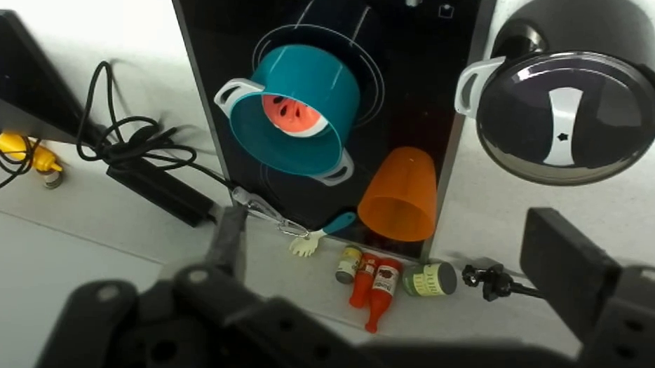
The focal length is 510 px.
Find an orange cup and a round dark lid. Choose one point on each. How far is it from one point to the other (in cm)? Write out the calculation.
Orange cup: at (403, 192), depth ~ 50.3 cm
Round dark lid: at (609, 108), depth ~ 33.6 cm
Offset in the image plane ~ 11.6 cm
Depth offset = 50.3 - 33.6 = 16.7 cm
Straight-line distance = sqrt(offset in the image plane**2 + depth offset**2) = sqrt(11.6**2 + 16.7**2) = 20.3 cm
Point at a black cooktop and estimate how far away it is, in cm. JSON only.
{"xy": [224, 24], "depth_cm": 52.2}
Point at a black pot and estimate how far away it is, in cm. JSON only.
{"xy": [597, 22], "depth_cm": 33.8}
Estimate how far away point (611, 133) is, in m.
0.347
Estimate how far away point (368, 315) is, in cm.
74.5
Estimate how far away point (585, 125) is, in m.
0.348
